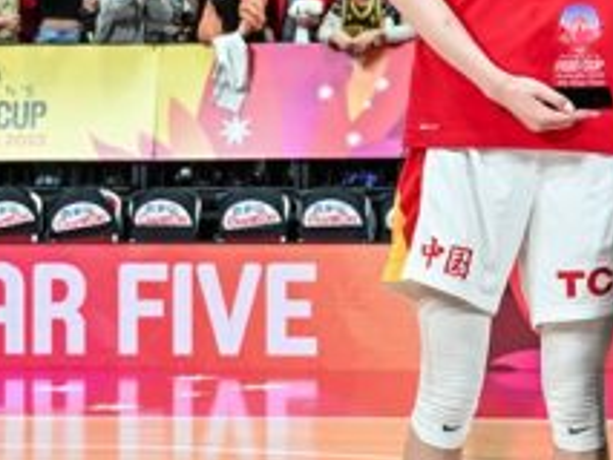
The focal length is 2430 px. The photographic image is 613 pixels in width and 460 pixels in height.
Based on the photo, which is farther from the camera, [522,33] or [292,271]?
[292,271]

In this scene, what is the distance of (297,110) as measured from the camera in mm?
13642

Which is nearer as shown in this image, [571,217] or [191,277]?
[571,217]

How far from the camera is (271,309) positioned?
43.2ft

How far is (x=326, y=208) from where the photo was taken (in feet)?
43.1

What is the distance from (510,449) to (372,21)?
4842 mm

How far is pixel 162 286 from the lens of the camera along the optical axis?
13.3m

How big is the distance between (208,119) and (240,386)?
208 cm

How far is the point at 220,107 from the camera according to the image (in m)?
13.7

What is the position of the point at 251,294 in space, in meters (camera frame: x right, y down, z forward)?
(-0.29, 0.35, 13.17)

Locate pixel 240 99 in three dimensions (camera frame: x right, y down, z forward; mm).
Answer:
(-372, -736, 13672)

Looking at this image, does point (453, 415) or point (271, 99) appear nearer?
point (453, 415)

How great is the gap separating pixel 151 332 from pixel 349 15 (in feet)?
6.87

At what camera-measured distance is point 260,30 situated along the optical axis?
45.3 ft

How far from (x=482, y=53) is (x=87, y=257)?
900 cm

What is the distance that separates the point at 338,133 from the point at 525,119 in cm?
927

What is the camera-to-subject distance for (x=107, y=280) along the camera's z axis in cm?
1334

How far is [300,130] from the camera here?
13644 mm

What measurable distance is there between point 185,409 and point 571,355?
663 centimetres

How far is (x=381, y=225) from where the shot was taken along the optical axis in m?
13.4

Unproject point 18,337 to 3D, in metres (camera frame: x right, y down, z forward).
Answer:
(-1.58, 0.59, 13.42)
